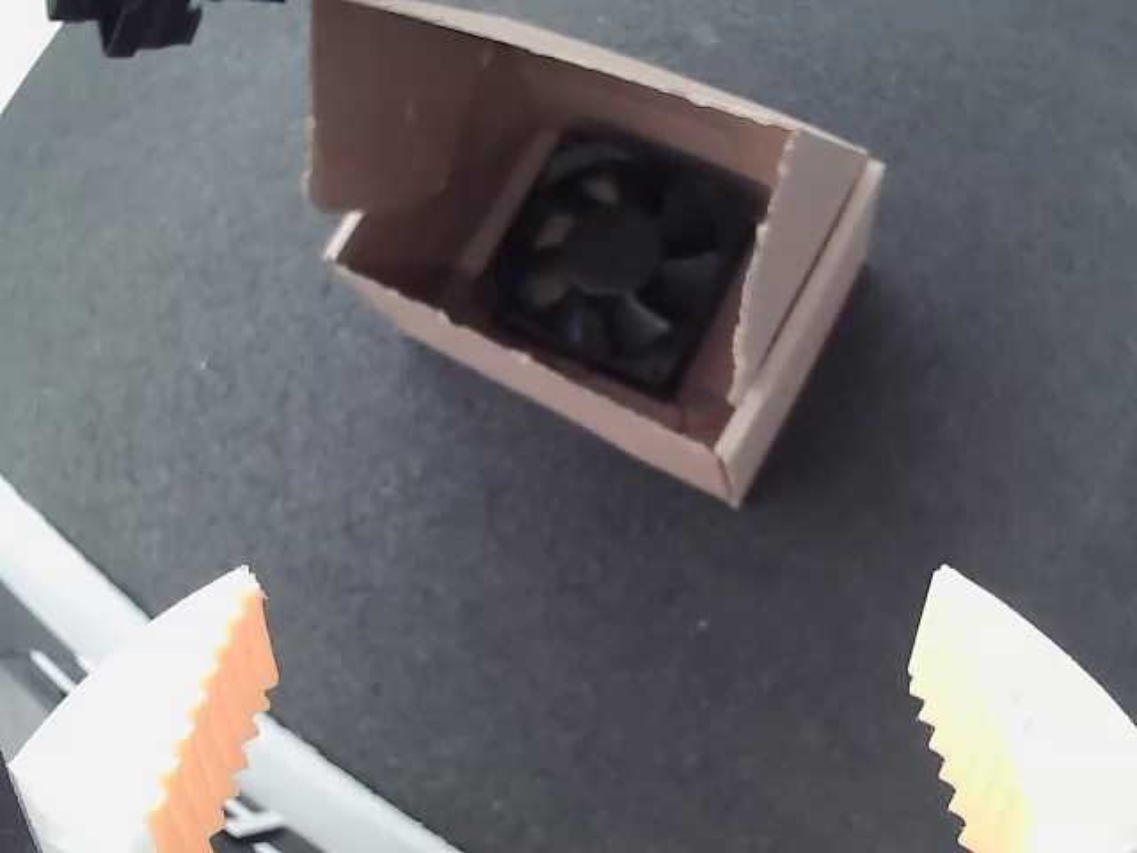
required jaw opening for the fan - 9.6 centimeters.
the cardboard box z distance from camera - 37.3 centimeters.
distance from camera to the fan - 40.0 centimeters.
